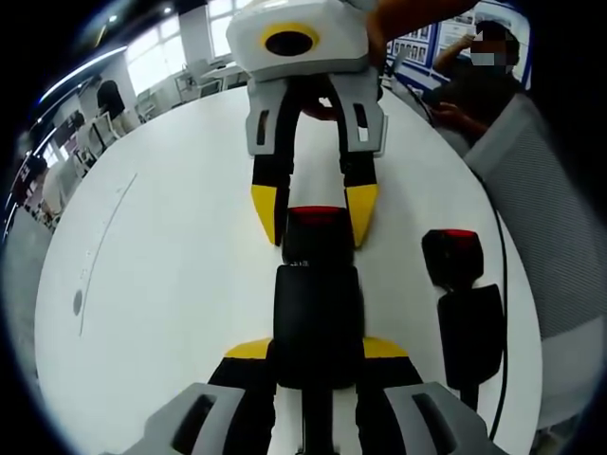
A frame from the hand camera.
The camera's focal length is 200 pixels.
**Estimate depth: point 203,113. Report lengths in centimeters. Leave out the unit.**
36.9

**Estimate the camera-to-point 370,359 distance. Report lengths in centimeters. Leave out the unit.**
8.0

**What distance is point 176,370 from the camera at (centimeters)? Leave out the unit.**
10.8

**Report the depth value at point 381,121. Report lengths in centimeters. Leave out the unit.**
10.8

